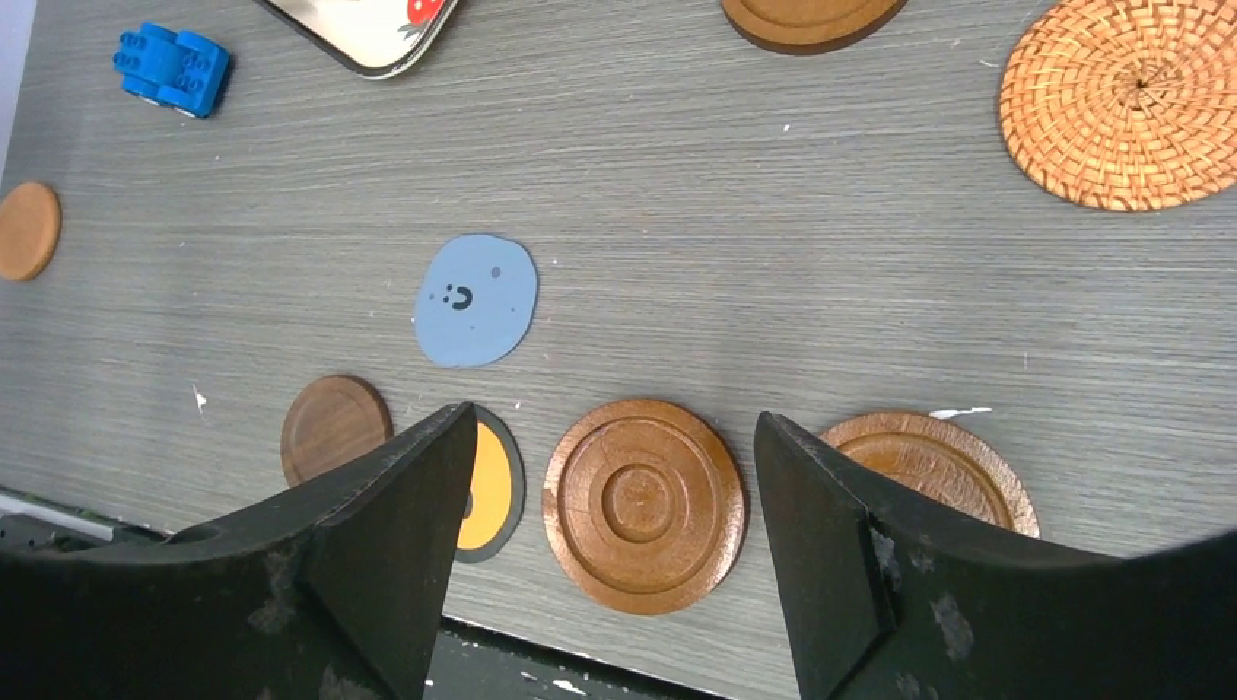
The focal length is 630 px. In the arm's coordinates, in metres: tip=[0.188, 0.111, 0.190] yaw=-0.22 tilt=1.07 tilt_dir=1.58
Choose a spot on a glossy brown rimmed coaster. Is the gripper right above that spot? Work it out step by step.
Glossy brown rimmed coaster: pixel (642, 496)
Spot straight below the gripper: (750, 433)
Gap right in the image ≈ -0.055 m
Gap up in the image ≈ -0.033 m
Image right, in the arm's axes = (cos(yaw), sin(yaw)) = (cos(-0.22), sin(-0.22)) = (0.976, -0.218)
Image up, in the arm's axes = (-sin(yaw), cos(yaw)) = (0.218, 0.976)
Move = gap right × image right + gap up × image up = -0.055 × (0.976, -0.218) + (-0.033) × (0.218, 0.976) = (-0.061, -0.020) m
Goal = tip + move = (0.188, 0.111) + (-0.061, -0.020) = (0.127, 0.091) m
Distance to move = √((-0.061)² + (-0.020)²) = 0.064 m
Lined up (within 0.02 m)? 0.064 ≥ 0.02, so no
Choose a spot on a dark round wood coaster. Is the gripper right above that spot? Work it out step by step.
Dark round wood coaster: pixel (337, 423)
Spot straight below the gripper: (750, 433)
Gap right in the image ≈ -0.262 m
Gap up in the image ≈ 0.005 m
Image right, in the arm's axes = (cos(yaw), sin(yaw)) = (cos(-0.22), sin(-0.22)) = (0.976, -0.218)
Image up, in the arm's axes = (-sin(yaw), cos(yaw)) = (0.218, 0.976)
Move = gap right × image right + gap up × image up = -0.262 × (0.976, -0.218) + 0.005 × (0.218, 0.976) = (-0.255, 0.062) m
Goal = tip + move = (0.188, 0.111) + (-0.255, 0.062) = (-0.067, 0.173) m
Distance to move = √((-0.255)² + 0.062²) = 0.262 m
Lined up (within 0.02 m)? 0.262 ≥ 0.02, so no
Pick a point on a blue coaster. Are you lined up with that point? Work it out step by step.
Blue coaster: pixel (479, 288)
Spot straight below the gripper: (750, 433)
Gap right in the image ≈ -0.161 m
Gap up in the image ≈ 0.087 m
Image right, in the arm's axes = (cos(yaw), sin(yaw)) = (cos(-0.22), sin(-0.22)) = (0.976, -0.218)
Image up, in the arm's axes = (-sin(yaw), cos(yaw)) = (0.218, 0.976)
Move = gap right × image right + gap up × image up = -0.161 × (0.976, -0.218) + 0.087 × (0.218, 0.976) = (-0.138, 0.120) m
Goal = tip + move = (0.188, 0.111) + (-0.138, 0.120) = (0.050, 0.231) m
Distance to move = √((-0.138)² + 0.120²) = 0.183 m
Lined up (within 0.02 m)? 0.183 ≥ 0.02, so no
